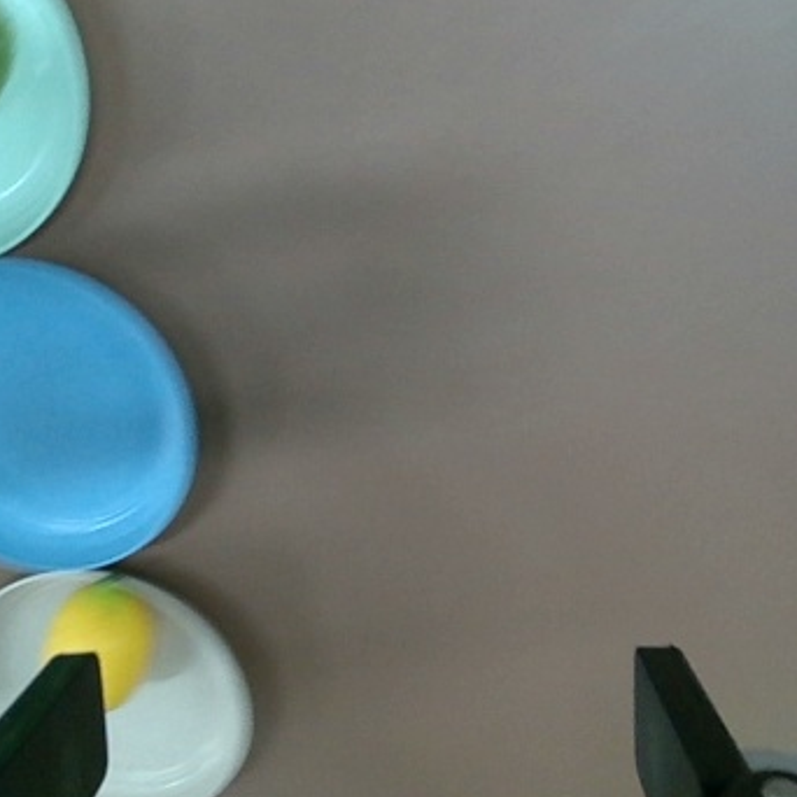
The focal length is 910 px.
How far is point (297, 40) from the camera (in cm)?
47.3
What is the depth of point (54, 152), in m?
0.49
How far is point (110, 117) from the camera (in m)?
0.49
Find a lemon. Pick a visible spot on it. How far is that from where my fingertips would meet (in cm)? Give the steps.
Where the fingertips would meet: at (372, 663), depth ≈ 16.4 cm
Lemon: at (103, 621), depth ≈ 53.5 cm
Forward = object depth − fingertip depth = 53.5 − 16.4 = 37.1 cm
Right of the fingertips ≈ -18.5 cm
Down from the fingertips ≈ 11.1 cm
Distance = √(forward² + right² + down²) = √(37.1² + (-18.5)² + 11.1²) = 42.9 cm
